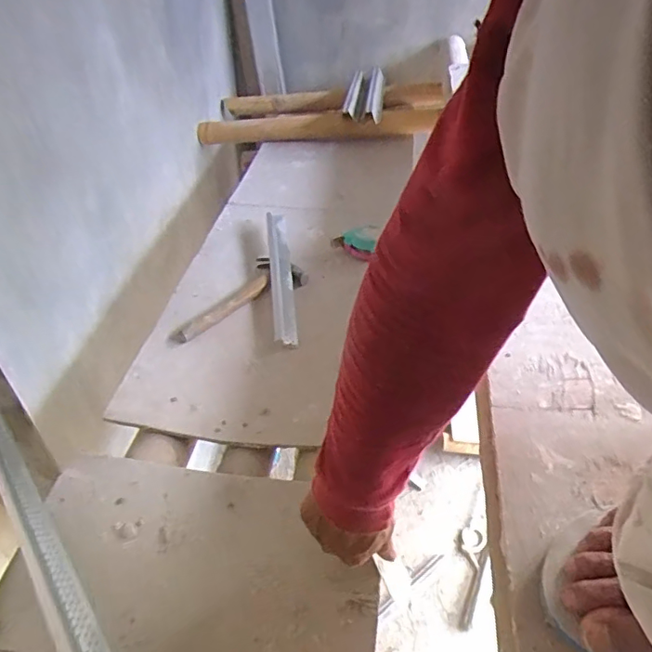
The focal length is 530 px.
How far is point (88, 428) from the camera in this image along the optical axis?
997mm

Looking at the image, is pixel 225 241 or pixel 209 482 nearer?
pixel 209 482

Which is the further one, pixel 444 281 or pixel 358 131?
pixel 358 131

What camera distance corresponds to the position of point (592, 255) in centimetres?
12.4

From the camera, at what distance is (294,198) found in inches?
50.20

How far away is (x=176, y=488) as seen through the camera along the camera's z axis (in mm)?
662

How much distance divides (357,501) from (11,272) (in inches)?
24.69

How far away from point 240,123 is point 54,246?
2.992 feet

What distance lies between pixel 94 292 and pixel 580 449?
954 millimetres

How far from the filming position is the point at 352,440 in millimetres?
418

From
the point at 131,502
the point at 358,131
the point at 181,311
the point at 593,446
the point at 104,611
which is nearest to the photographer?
the point at 593,446

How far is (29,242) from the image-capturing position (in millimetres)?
811

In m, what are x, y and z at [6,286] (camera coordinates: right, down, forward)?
(-0.463, -0.057, 0.763)

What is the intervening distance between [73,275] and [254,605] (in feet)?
2.31

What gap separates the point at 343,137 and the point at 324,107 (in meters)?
0.34

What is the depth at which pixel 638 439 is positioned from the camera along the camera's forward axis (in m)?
0.46

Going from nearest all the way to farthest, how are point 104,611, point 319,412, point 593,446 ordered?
point 593,446, point 104,611, point 319,412

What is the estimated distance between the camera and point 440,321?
0.33m

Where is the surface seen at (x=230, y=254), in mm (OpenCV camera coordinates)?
(-199, -151, 1100)

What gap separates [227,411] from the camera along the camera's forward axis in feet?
2.50

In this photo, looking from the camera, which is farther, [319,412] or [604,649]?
[319,412]

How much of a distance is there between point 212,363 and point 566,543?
58.2cm

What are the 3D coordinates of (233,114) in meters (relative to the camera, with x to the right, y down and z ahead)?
(-0.322, -0.736, 1.830)
